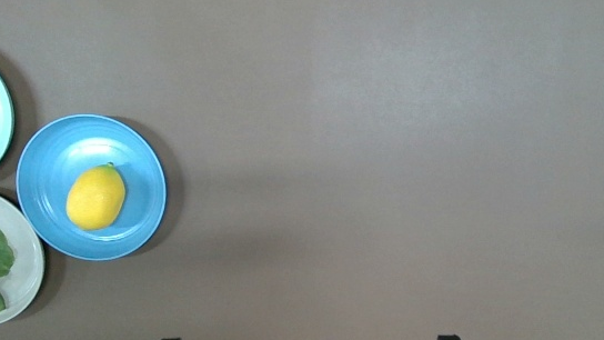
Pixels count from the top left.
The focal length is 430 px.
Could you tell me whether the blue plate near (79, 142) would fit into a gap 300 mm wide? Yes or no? Yes.
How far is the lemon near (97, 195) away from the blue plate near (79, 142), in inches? 3.9 in or so.
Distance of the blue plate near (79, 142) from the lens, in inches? Roughly 22.9 in from the viewpoint.
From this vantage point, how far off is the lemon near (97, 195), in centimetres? Approximately 53.7 cm.
